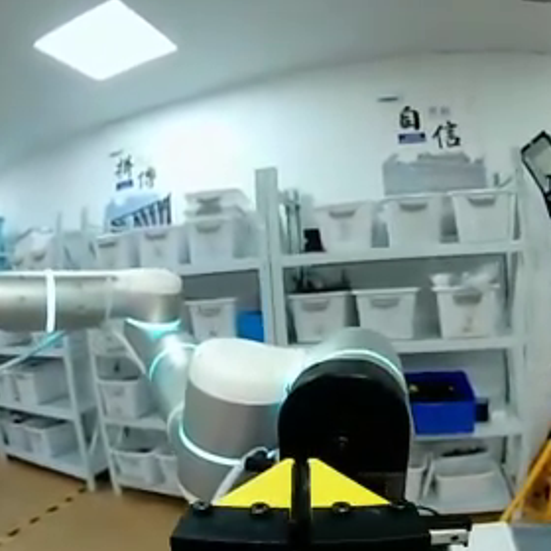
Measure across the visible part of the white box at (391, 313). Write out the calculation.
True size ≈ 24.6 cm
Edges: (359, 313), (414, 313)
Apparent size = 414 − 359 = 55 px
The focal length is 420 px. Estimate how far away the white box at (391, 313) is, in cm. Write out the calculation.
Distance = focal length × true size ÷ apparent size = 420 × 24.6 ÷ 55 = 187.9 cm
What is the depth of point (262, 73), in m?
2.37
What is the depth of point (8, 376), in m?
2.52
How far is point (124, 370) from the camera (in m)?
2.70
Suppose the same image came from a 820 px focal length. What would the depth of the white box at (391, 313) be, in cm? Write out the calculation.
Distance = focal length × true size ÷ apparent size = 820 × 24.6 ÷ 55 = 366.8 cm
